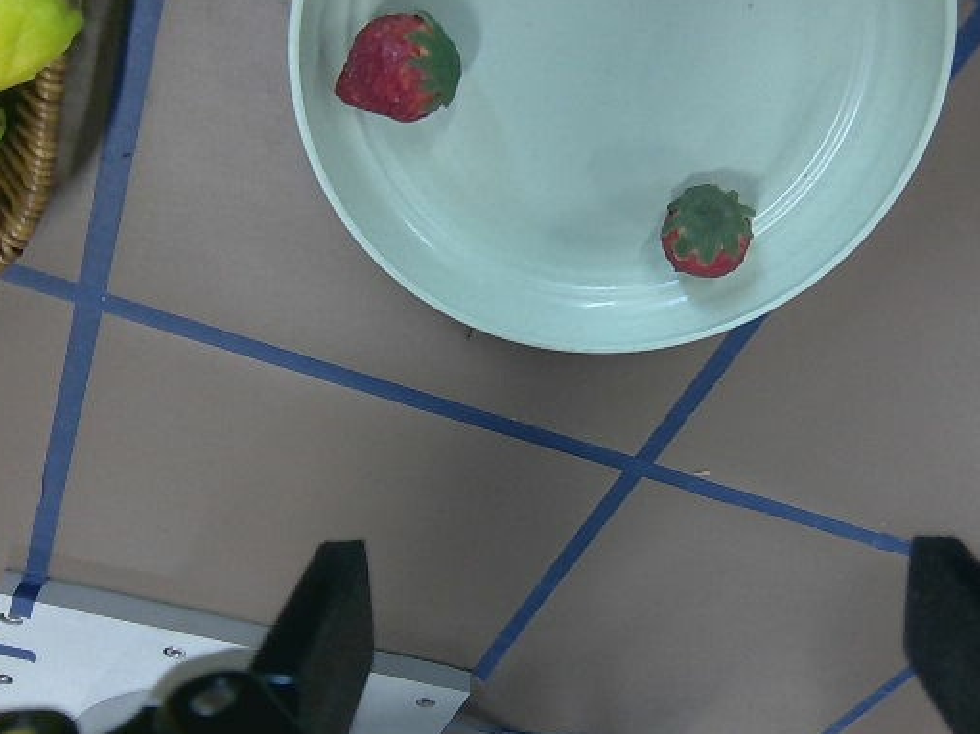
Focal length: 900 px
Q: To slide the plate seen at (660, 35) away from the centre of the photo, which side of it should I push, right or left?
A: left
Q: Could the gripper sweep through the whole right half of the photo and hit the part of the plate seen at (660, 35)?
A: yes
